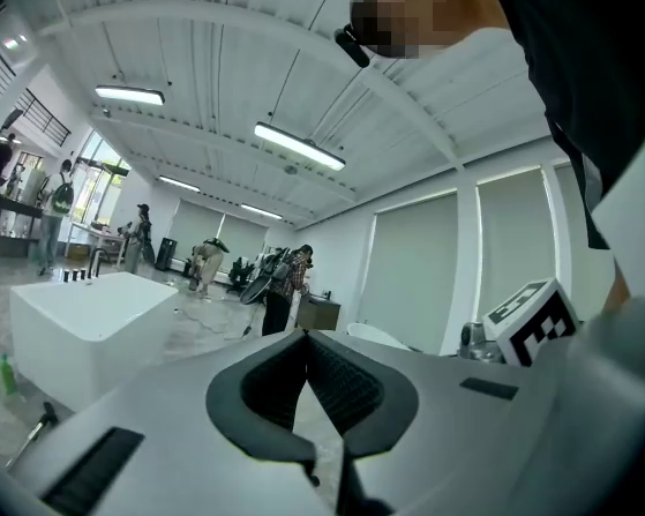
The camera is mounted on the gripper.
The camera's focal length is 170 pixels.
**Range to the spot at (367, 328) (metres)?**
approximately 2.203 metres

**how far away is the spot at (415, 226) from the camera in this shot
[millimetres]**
approximately 2401 millimetres

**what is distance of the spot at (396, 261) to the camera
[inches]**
approximately 102.2 inches

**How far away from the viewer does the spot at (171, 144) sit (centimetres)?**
approximately 230.3 centimetres

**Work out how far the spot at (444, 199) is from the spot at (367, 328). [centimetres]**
approximately 200.7 centimetres

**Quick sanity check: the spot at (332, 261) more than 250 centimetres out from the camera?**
yes

